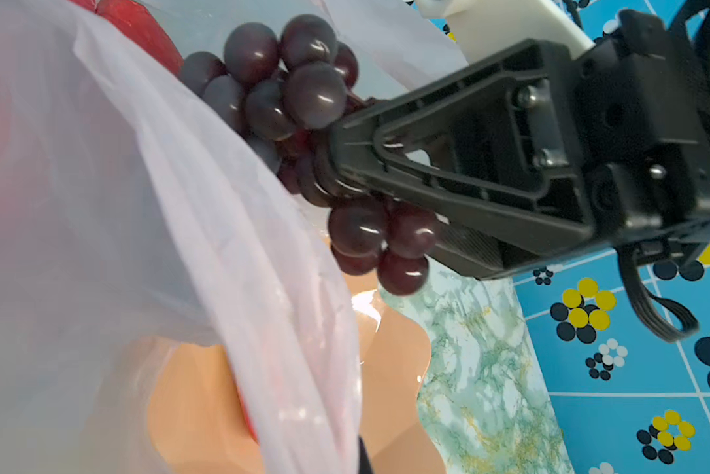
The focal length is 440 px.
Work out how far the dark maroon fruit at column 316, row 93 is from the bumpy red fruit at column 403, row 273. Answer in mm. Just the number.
61
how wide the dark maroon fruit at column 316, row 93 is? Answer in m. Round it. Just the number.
0.02
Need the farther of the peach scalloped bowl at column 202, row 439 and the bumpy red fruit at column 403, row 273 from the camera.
peach scalloped bowl
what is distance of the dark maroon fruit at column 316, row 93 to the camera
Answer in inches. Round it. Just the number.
5
